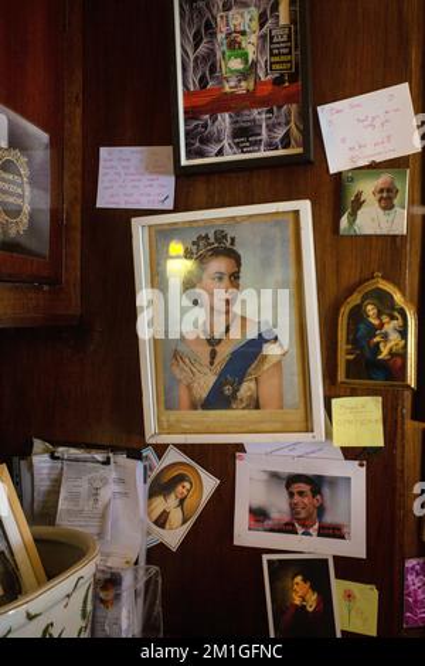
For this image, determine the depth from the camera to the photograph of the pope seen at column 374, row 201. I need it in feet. 4ft
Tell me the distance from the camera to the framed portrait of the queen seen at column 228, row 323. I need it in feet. 4ft
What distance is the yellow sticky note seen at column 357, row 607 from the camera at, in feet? 4ft
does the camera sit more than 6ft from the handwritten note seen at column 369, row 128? no
